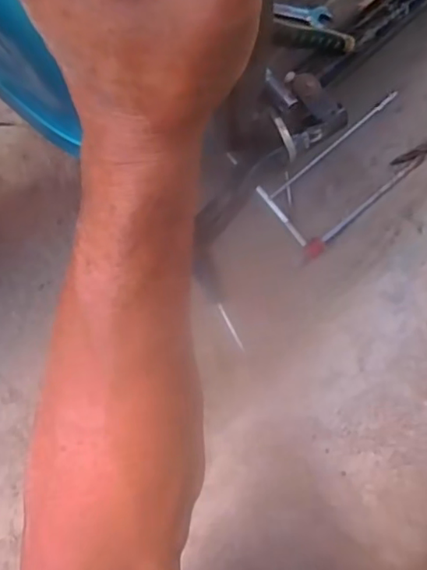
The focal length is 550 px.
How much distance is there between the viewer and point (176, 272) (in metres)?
0.239

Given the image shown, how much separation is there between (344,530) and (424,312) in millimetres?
302

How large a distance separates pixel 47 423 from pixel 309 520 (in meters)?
0.501

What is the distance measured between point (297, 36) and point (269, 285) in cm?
35.8

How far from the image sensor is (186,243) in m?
0.235

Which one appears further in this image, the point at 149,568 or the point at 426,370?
the point at 426,370

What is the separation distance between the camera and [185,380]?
0.271 m

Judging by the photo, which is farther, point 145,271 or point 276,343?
point 276,343

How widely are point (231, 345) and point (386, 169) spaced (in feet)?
1.232

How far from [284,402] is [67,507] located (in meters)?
0.511

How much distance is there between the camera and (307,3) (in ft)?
1.940

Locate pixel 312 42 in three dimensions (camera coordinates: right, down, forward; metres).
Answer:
(0.100, -0.249, 0.565)

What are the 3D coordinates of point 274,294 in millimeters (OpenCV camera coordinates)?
(87, 13, 806)

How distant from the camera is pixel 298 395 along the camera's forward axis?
29.11 inches

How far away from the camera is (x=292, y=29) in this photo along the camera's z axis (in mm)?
554

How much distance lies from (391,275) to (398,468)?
26.2 centimetres

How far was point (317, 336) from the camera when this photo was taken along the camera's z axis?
77.6 centimetres

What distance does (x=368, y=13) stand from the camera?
23.73 inches

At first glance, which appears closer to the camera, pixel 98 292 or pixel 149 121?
pixel 149 121

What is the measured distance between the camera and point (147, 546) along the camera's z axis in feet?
0.901

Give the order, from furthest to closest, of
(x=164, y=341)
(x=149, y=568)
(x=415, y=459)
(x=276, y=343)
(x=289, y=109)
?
(x=276, y=343) > (x=415, y=459) > (x=289, y=109) > (x=149, y=568) > (x=164, y=341)

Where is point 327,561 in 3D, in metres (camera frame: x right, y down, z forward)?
(0.129, 0.316, 0.649)

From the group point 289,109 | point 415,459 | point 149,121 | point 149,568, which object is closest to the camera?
point 149,121
